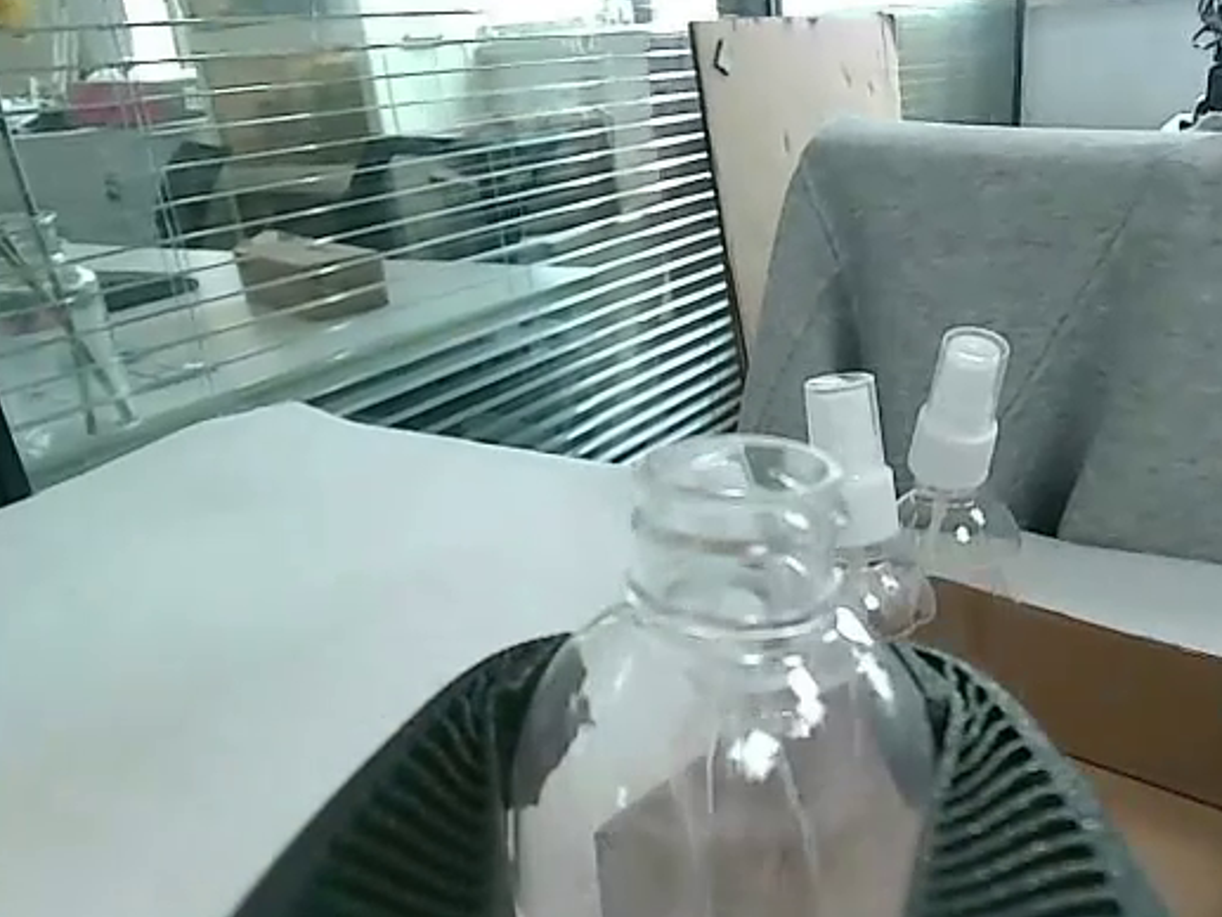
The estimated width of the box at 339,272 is 7 centimeters.
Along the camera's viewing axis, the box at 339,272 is 96 centimeters out.
